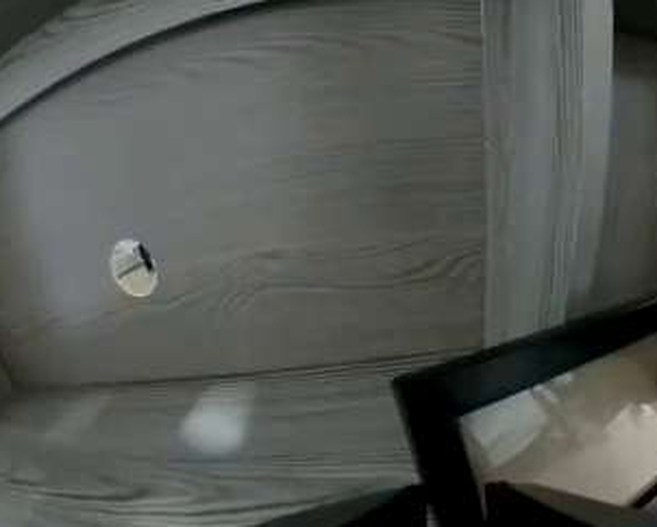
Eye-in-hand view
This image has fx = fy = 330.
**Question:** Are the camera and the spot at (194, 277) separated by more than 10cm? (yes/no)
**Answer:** yes

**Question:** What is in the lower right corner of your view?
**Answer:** It is a black frame around a shiny, see-through or reflective surface.

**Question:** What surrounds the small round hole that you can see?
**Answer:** The hole is in a grey panel with a wood-grain pattern.

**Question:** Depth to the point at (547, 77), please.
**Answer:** 10.7cm

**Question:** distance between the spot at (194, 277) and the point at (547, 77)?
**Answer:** 27.7cm

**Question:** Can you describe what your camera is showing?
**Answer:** The view shows the inside of an empty-looking grey wood-grain compartment with a small round hole in its back panel, and a black-framed object at the lower right.

